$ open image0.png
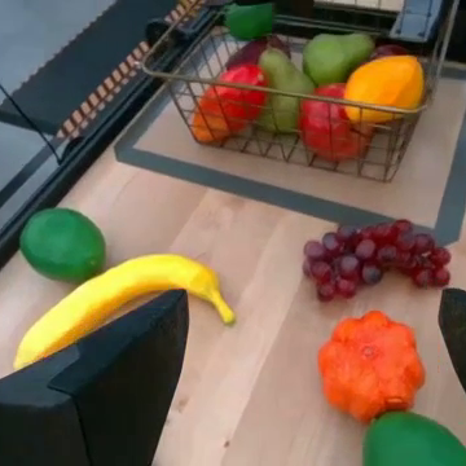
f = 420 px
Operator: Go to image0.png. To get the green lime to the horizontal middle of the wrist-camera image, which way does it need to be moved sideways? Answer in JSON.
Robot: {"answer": "right"}
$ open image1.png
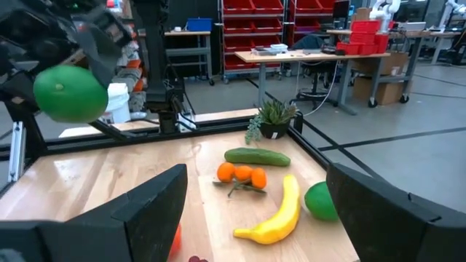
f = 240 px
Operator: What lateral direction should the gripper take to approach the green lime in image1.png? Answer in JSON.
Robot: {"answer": "right"}
